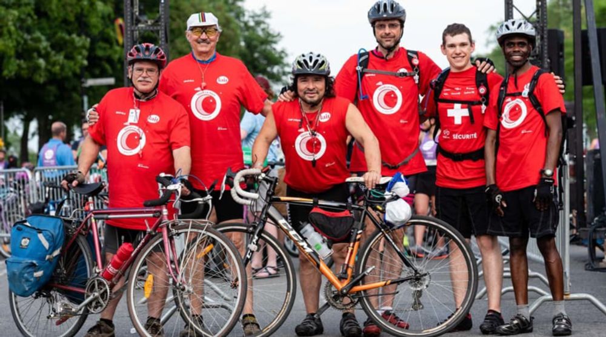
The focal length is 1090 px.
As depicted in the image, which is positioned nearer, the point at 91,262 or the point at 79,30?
the point at 91,262

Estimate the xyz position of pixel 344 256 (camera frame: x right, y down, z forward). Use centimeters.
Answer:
(29, 61, 766)

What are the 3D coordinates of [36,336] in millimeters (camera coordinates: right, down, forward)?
(-1838, 1156, 7527)

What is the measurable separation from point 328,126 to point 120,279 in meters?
1.77

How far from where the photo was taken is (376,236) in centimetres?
738

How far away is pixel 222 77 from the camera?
7867 millimetres

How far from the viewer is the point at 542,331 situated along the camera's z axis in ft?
25.7

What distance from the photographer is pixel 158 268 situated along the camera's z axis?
23.5 feet

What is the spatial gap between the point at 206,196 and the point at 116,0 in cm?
3582

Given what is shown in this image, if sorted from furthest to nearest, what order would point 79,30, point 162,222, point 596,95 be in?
point 79,30 → point 596,95 → point 162,222

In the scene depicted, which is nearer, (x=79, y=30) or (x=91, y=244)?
(x=91, y=244)

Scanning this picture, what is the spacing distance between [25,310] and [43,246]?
0.57m

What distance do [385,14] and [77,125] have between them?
37778 mm

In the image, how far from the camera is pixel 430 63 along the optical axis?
26.6 feet

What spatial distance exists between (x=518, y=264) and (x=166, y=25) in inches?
311

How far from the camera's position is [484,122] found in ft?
25.3

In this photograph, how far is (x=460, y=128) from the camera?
7812mm

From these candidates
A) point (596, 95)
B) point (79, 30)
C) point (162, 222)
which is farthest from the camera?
point (79, 30)

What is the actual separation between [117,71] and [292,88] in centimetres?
3549

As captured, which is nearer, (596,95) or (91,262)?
(91,262)

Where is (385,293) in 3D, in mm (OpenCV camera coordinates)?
(558, 850, 7414)

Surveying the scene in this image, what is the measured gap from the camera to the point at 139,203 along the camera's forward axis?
7504 mm

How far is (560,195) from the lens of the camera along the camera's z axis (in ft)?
26.1
